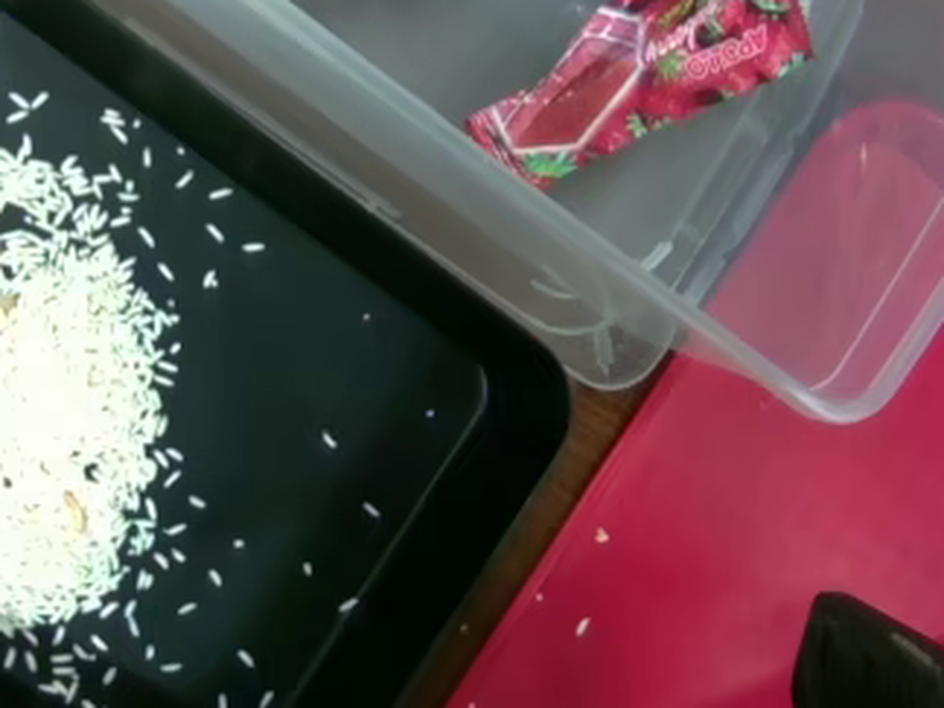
**Question:** Do I correct left or right to get aligned with the red wrapper?
**Answer:** right

**Question:** In a straight line, how far is the tray at <359, 397> from the fingertips? Roughly is fine. Spell it out.
**Answer:** twenty-two centimetres

**Question:** What distance along the pointing axis separates the jaws from the red wrapper? Roughly is fine. Spell it out.
**Answer:** twenty-six centimetres

